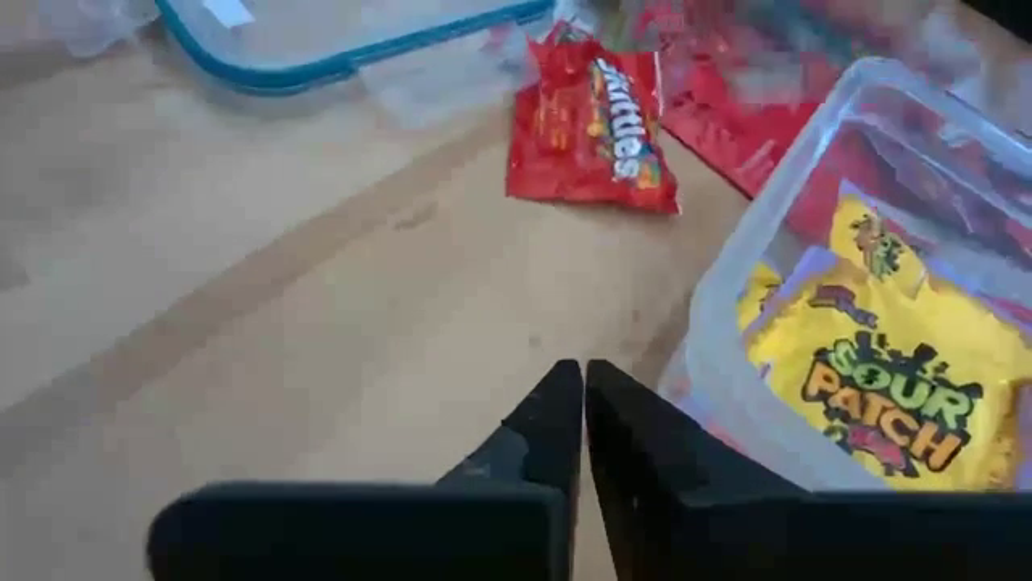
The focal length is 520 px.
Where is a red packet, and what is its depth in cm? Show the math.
Location: (586, 155)
Edge pixels: (515, 108), (656, 122)
Span in pixels = √((656 − 515)² + (122 − 108)²) = 142 px
Physical span ≈ 6.1 cm
Distance = focal length × physical span ÷ span in pixels = 520 × 6.1 ÷ 142 = 22.3 cm
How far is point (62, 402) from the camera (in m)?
0.13
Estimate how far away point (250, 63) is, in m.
0.19
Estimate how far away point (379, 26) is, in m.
0.23
